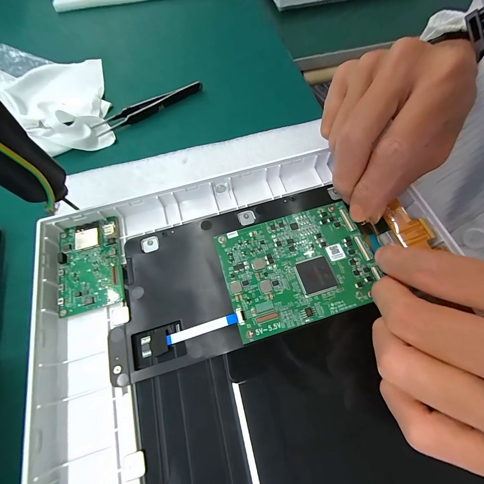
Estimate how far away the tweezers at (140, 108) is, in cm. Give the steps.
Opposite edges: (92, 129), (202, 85)
True span across the view ≈ 11.7 cm
Apparent span = sqrt((202 - 92)^2 + (129 - 85)^2) = 118 px
Focal length ≈ 250 px
Distance from the camera = focal length * true span / apparent span = 250 * 11.7 / 118 = 24.8 cm
